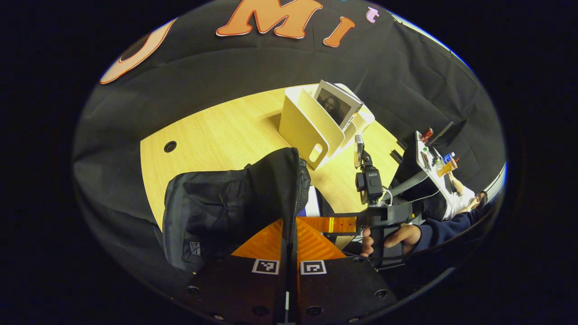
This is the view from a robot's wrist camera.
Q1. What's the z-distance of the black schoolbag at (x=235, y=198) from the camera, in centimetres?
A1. 29.9 cm.

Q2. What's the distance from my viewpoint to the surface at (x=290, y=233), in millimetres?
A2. 107 mm.

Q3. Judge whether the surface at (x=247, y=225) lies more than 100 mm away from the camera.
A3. Yes.

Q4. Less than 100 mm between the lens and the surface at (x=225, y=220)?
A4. No.

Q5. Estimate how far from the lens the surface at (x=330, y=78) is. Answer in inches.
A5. 27.4 in.

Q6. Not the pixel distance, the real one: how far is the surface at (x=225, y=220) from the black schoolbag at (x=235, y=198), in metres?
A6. 0.062 m.

